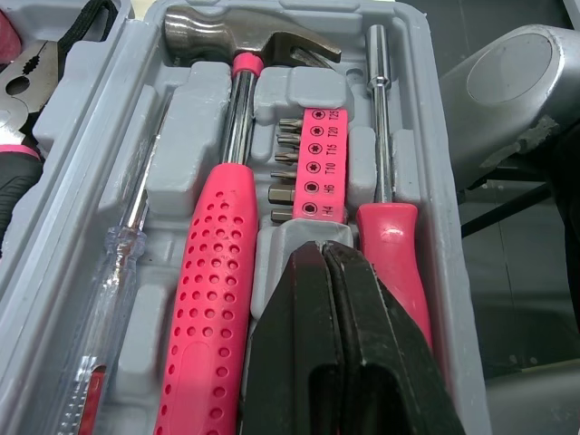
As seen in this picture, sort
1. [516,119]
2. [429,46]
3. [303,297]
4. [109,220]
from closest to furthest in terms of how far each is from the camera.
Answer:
1. [303,297]
2. [109,220]
3. [429,46]
4. [516,119]

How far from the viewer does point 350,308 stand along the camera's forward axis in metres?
0.066

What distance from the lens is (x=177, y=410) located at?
78mm

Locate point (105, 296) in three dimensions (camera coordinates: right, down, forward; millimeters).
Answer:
(-50, 21, 96)

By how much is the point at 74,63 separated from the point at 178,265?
3.18 inches

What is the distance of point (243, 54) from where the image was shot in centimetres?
13.3

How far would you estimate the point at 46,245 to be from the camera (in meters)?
0.092

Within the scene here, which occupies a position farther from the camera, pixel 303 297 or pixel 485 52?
pixel 485 52

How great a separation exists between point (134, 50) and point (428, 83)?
10.6 centimetres

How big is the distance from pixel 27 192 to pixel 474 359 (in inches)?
5.01

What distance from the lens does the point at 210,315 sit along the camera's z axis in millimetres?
87

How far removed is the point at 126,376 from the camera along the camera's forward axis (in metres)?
0.089

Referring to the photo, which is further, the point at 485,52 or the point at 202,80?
the point at 485,52

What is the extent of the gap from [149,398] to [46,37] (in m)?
0.147

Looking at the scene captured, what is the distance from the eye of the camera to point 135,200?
111 millimetres

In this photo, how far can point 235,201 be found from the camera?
10.1cm

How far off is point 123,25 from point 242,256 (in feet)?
0.345

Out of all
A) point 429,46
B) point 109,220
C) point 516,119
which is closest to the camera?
point 109,220

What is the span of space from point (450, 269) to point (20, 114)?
0.478 feet

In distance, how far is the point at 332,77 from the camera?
0.405 ft

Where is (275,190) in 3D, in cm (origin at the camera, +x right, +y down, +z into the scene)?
(-0.5, -0.8, 11.2)

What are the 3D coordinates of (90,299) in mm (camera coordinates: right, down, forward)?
(-55, 22, 96)

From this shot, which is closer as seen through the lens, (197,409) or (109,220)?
(197,409)
